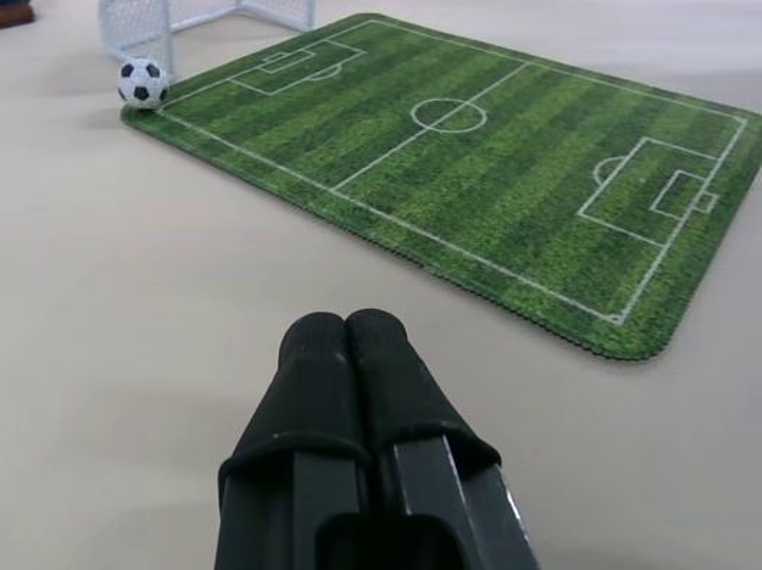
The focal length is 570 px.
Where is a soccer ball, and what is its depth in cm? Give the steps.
Pixel: (144, 86)
Edge pixels: (139, 108), (148, 59)
Size in the image = √((148 − 139)² + (108 − 59)²) = 50 px
Actual size ≈ 2.2 cm
Depth = focal length × actual size / size in the image = 570 × 2.2 / 50 = 25.1 cm
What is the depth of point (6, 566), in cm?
11.3
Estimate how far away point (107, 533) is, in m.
0.118
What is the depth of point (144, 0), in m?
0.283
